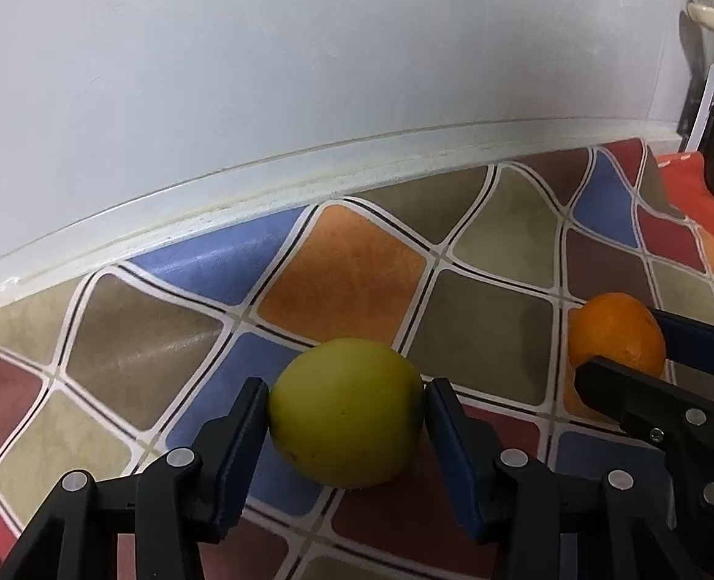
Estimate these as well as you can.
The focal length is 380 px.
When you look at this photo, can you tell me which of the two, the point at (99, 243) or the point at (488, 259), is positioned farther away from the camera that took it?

the point at (488, 259)

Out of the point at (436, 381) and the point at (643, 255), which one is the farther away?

the point at (643, 255)

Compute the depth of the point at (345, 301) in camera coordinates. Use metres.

~0.17 m

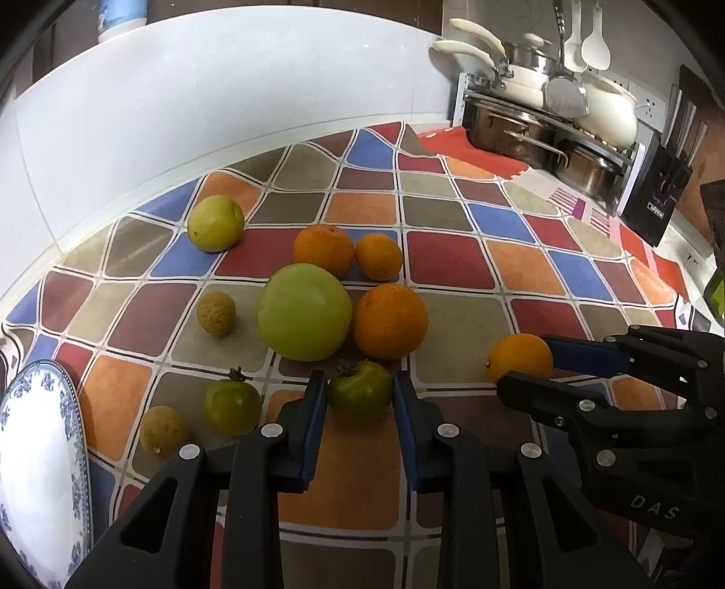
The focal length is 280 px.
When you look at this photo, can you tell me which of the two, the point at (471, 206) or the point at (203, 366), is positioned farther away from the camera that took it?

the point at (471, 206)

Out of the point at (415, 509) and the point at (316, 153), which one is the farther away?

the point at (316, 153)

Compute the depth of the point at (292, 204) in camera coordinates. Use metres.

~0.27 m

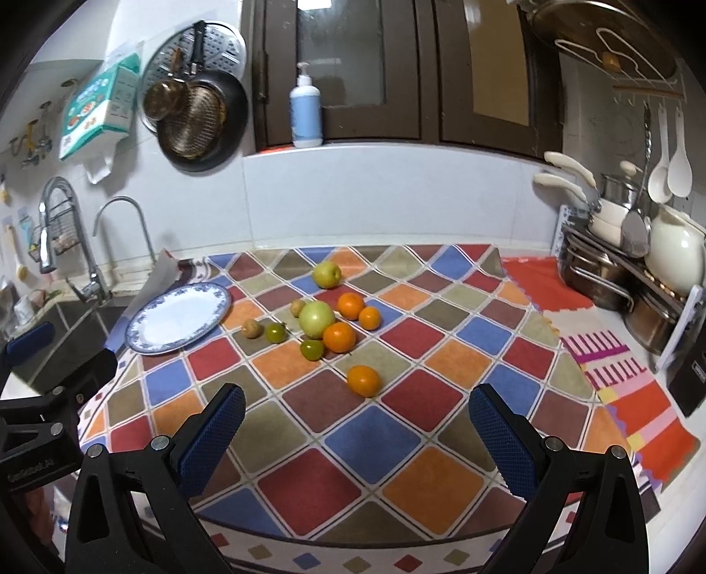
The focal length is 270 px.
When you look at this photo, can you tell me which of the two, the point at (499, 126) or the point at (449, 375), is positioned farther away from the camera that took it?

the point at (499, 126)

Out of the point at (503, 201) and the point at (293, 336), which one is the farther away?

the point at (503, 201)

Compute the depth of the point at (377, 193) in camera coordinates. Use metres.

~0.50 m

